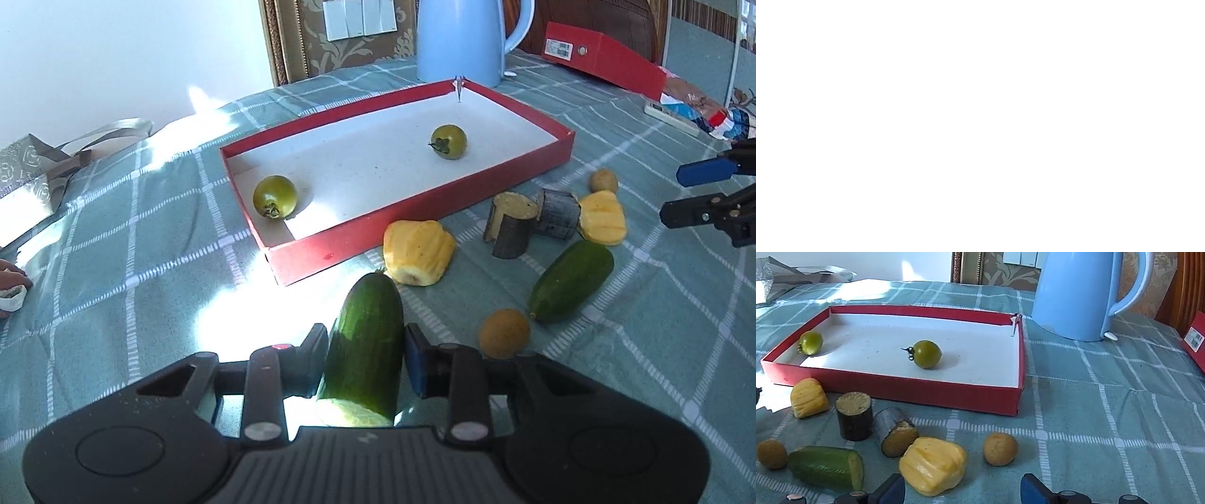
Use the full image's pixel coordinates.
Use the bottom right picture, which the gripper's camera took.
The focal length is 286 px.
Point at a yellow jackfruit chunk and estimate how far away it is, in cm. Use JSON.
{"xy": [934, 464], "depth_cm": 21.3}
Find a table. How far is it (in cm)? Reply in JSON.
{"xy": [1118, 447], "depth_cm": 26.8}
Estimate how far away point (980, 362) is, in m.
0.359
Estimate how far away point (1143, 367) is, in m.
0.409
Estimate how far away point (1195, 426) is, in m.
0.302
